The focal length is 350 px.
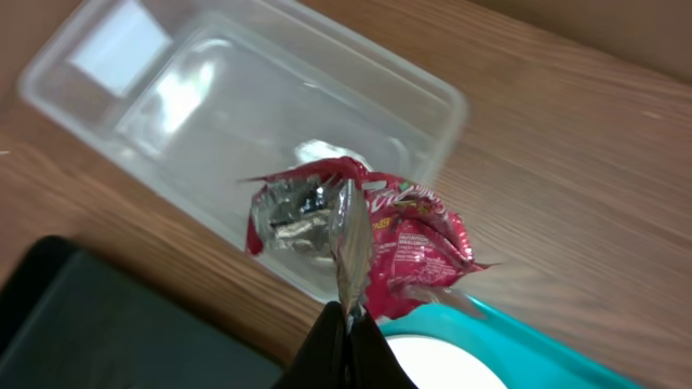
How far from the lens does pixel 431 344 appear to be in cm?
30.2

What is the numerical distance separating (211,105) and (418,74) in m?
0.234

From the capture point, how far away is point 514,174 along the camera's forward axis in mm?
353

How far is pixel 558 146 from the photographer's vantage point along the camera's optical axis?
1.176 ft

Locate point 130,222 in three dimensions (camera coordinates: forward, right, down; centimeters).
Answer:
(35.8, -22.3, 2.7)

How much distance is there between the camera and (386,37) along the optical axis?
1.307ft

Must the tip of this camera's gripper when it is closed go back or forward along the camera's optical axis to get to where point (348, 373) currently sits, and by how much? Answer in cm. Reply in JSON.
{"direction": "back", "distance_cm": 2.3}

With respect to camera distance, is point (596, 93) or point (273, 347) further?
point (596, 93)

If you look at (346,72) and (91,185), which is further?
(91,185)

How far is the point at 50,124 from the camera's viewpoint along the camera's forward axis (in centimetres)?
39.0

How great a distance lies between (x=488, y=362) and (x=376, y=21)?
374 mm

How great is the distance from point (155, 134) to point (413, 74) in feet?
0.923

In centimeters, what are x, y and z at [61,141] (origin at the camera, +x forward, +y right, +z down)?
(38.5, -31.7, -6.1)

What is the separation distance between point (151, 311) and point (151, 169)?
0.145 metres

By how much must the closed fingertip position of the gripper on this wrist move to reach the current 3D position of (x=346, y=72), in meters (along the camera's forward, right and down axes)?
(0.238, 0.000, -0.150)

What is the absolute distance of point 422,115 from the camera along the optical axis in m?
0.322

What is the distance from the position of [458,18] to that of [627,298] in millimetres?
335

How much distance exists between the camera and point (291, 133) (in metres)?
0.372

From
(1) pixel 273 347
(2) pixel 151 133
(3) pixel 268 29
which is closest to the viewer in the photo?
(1) pixel 273 347

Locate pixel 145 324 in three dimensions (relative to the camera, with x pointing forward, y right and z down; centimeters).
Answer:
(32.8, -19.0, 12.1)

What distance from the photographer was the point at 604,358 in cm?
30.9

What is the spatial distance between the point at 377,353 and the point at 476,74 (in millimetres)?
381

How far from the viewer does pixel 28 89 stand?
32.7cm

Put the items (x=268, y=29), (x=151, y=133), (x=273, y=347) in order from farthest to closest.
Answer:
(x=151, y=133) > (x=268, y=29) > (x=273, y=347)

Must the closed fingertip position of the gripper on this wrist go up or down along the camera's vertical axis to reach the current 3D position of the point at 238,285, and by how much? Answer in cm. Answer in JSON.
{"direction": "down", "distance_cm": 5.3}

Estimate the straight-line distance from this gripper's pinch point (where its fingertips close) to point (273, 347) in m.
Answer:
0.260

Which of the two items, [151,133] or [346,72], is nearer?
[346,72]
